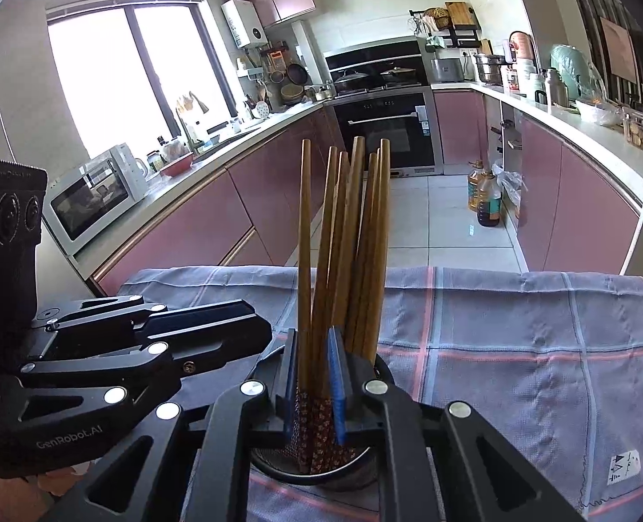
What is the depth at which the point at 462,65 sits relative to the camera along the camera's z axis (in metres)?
1.629

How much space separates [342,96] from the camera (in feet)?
6.439

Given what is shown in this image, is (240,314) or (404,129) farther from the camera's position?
(404,129)

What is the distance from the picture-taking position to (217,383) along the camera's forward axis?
0.852ft

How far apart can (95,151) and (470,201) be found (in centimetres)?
227.6

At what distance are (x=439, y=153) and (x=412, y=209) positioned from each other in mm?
657

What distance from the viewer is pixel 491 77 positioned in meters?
1.236

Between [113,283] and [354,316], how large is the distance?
78.5 cm

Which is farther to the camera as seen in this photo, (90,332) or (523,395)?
(523,395)

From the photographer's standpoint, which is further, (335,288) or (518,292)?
(518,292)

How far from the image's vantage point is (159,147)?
1.285m

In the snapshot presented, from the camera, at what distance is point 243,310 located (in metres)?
0.128

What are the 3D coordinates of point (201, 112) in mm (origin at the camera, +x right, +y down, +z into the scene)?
(-657, -840, 1256)

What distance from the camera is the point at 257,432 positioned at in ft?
0.198

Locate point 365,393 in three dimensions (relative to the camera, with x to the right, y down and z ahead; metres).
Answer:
(0.013, 0.038, 0.072)

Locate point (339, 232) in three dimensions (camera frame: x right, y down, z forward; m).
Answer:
(0.009, -0.015, 0.138)

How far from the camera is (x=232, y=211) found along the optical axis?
44.20 inches

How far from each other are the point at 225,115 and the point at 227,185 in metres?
1.348

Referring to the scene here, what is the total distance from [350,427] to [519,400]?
0.627ft

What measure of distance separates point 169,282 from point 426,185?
80.85 inches

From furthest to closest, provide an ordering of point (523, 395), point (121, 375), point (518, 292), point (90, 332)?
point (518, 292) → point (523, 395) → point (90, 332) → point (121, 375)

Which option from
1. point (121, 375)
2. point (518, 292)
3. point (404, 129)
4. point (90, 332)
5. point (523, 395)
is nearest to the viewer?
point (121, 375)

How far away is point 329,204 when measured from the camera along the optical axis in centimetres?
14.1
